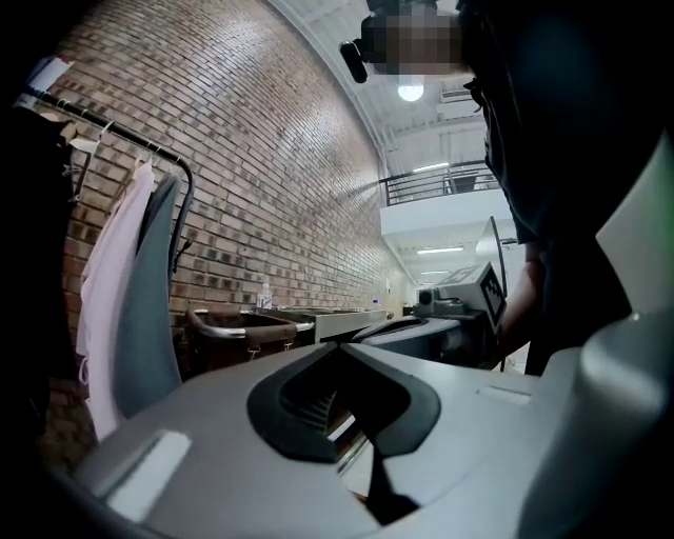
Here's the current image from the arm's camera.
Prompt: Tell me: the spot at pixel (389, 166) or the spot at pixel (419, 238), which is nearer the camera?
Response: The spot at pixel (419, 238)

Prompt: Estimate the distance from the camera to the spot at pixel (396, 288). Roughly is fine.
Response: 4.1 m

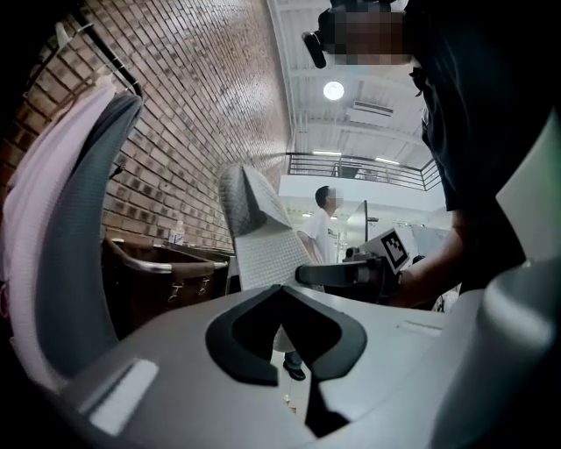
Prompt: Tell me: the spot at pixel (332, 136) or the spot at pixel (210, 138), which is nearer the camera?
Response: The spot at pixel (210, 138)

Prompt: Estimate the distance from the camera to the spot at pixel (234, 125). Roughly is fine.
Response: 1.1 m

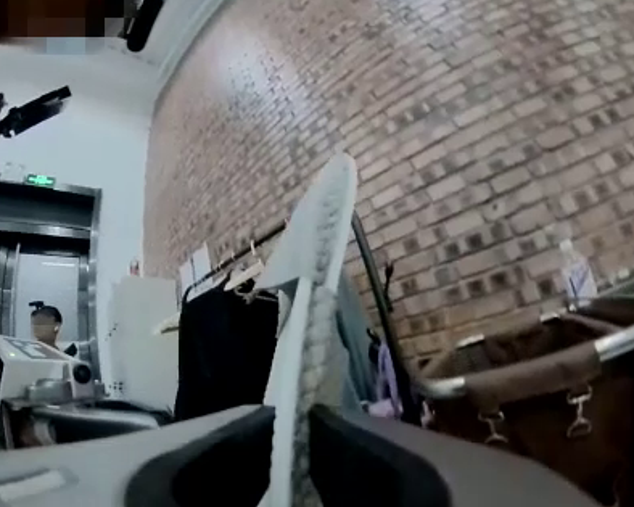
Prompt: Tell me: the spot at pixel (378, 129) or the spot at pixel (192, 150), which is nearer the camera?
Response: The spot at pixel (378, 129)

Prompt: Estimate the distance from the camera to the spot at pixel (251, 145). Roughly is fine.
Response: 1.3 m

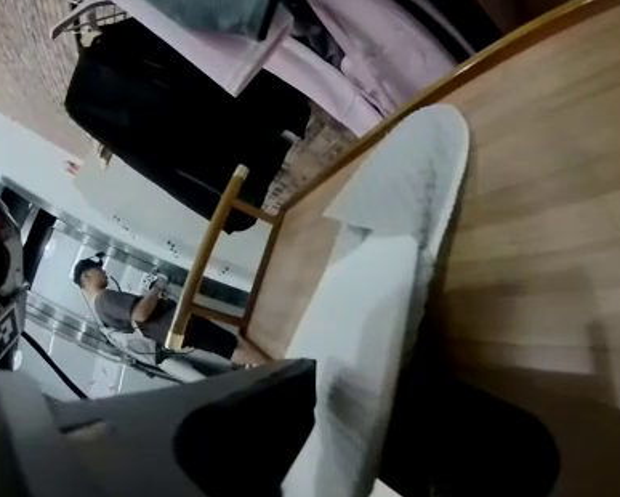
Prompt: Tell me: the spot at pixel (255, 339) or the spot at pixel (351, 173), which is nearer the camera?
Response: The spot at pixel (351, 173)

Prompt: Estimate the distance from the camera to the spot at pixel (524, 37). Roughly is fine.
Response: 0.1 m

